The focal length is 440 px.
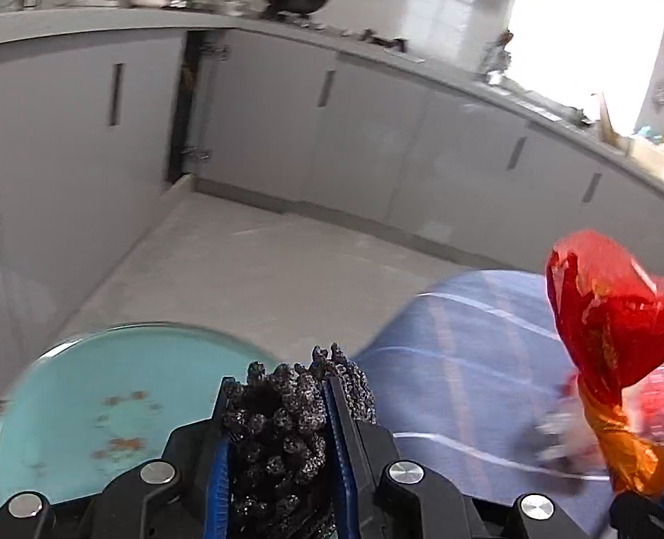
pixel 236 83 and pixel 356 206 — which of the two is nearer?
pixel 236 83

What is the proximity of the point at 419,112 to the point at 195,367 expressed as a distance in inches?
60.49

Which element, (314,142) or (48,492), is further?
(314,142)

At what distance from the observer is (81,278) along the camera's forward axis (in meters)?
0.944

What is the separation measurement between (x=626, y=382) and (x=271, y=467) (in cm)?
15.5

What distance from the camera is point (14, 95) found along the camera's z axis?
1.648 ft

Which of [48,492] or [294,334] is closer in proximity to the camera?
[48,492]

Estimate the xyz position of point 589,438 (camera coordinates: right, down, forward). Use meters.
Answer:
(0.179, 0.111, 0.245)

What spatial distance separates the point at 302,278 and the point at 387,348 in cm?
119.0

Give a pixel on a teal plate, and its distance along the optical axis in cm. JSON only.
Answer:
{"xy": [79, 406], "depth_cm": 27.9}

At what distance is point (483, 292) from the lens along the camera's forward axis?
453 mm

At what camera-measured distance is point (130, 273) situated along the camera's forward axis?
1.243m

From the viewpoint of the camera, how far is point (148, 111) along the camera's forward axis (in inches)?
41.30

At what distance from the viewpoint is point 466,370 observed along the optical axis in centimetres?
33.3

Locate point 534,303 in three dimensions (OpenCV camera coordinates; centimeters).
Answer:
(23.9, 3.8, 47.5)

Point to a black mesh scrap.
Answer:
[278,455]

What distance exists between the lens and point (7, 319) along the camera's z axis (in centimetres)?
64.9

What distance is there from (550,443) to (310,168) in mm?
1594

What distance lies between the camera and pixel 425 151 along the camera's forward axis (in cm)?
169.7
